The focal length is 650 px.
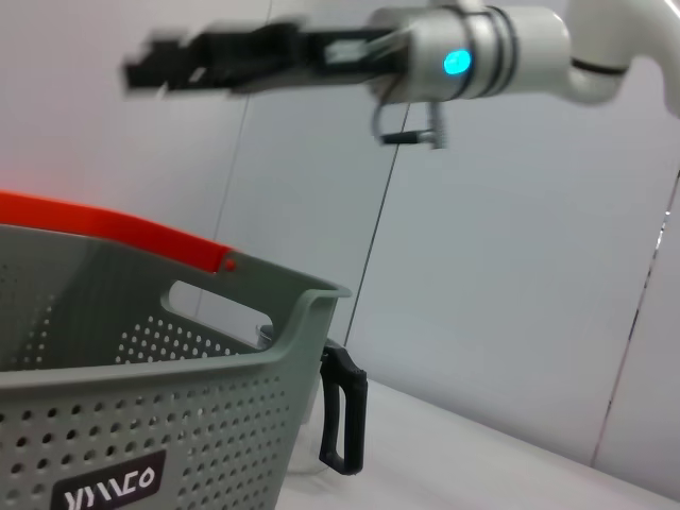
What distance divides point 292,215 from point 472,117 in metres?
0.334

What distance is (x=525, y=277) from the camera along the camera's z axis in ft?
3.005

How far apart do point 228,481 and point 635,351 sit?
675 millimetres

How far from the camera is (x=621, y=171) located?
86.6cm

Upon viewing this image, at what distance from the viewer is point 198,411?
312 millimetres

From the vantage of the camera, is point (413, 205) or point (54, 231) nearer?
point (54, 231)

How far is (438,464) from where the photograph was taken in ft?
2.362

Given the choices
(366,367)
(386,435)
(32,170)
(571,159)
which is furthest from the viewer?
(366,367)

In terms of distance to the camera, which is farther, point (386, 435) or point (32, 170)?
point (386, 435)

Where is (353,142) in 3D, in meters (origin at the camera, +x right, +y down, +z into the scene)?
(0.027, -0.158, 0.883)

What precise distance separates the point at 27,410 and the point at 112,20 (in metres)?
0.374

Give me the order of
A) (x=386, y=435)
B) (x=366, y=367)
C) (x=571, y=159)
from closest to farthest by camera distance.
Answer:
(x=386, y=435) → (x=571, y=159) → (x=366, y=367)

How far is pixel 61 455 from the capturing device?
0.253m

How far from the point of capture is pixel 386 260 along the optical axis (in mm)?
1009

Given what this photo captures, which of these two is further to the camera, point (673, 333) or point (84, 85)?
point (673, 333)

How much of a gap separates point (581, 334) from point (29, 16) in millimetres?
746

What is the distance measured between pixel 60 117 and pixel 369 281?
60.4 cm

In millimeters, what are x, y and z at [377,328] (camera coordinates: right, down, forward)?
(69, 110, 1013)

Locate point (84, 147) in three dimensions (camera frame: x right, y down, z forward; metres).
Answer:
(-0.199, -0.089, 0.521)

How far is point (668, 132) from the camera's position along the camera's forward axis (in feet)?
2.761

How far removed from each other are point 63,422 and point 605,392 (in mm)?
783

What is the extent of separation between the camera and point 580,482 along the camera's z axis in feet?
2.587

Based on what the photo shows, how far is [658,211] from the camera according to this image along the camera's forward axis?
0.845 m
